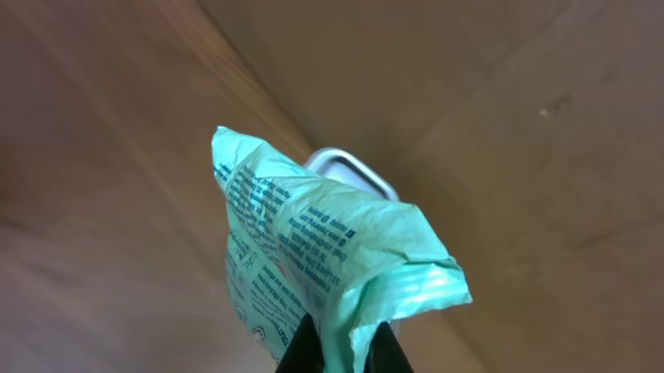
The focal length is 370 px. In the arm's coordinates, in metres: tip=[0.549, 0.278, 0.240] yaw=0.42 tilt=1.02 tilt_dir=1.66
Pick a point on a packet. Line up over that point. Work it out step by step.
Packet: pixel (320, 264)
Going straight down, the gripper lands at: (355, 334)
Offset right in the image ≈ -0.014 m
Offset up in the image ≈ 0.014 m
Image right, in the arm's axes = (cos(yaw), sin(yaw)) = (cos(0.42), sin(0.42)) = (0.913, 0.408)
Image up, in the arm's axes = (-sin(yaw), cos(yaw)) = (-0.408, 0.913)
Move = offset right * image right + offset up * image up = -0.014 * (0.913, 0.408) + 0.014 * (-0.408, 0.913) = (-0.018, 0.007) m
Target = tip + move = (0.549, 0.278) + (-0.018, 0.007) = (0.531, 0.285) m
Distance to move = sqrt((-0.018)^2 + 0.007^2) = 0.019 m
Lined up before moving (within 0.02 m)? 0.019 < 0.02, so yes
